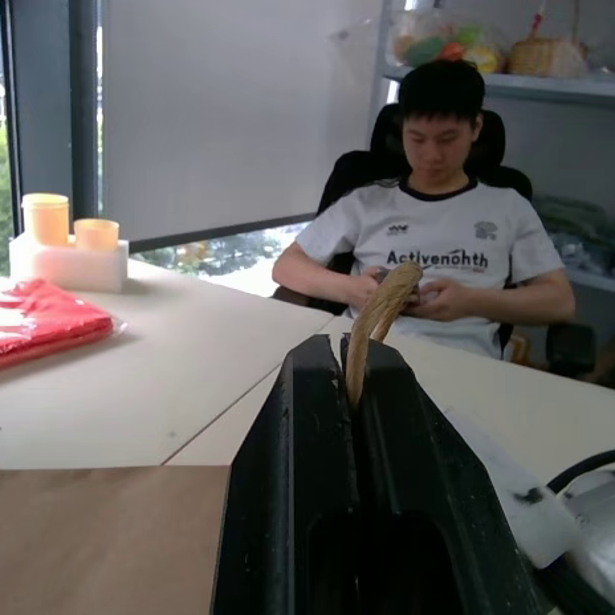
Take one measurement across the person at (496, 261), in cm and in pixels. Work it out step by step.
Actual size ≈ 46.8 cm
Edges: (382, 180), (573, 316)
Size in the image = √((573 − 382)² + (316 − 180)²) = 234 px
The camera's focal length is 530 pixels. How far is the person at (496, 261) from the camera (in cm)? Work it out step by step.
Distance = focal length × actual size / size in the image = 530 × 46.8 / 234 = 106.0 cm
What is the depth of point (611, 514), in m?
0.211
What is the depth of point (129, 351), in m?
0.584
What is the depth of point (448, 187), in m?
1.064
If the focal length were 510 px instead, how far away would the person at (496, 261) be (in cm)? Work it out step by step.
Distance = focal length × actual size / size in the image = 510 × 46.8 / 234 = 102.0 cm
